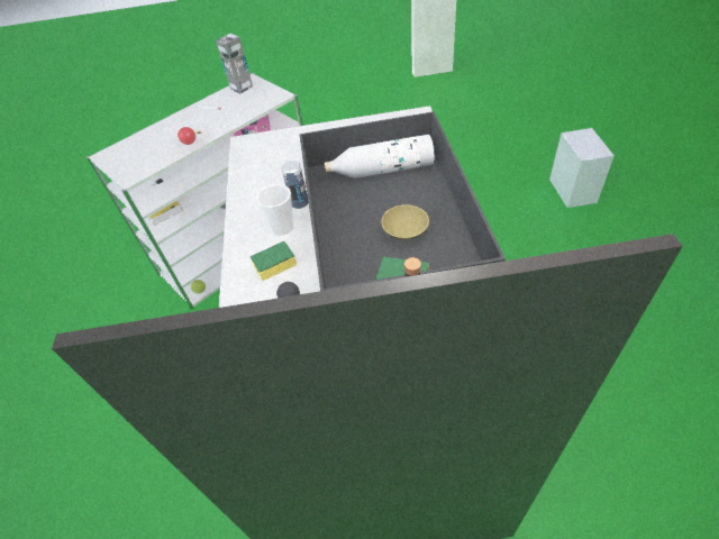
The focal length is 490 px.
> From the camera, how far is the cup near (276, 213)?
approx. 1.26 m
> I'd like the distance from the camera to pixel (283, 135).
approx. 1.65 m
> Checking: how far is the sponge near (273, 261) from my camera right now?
approx. 1.22 m
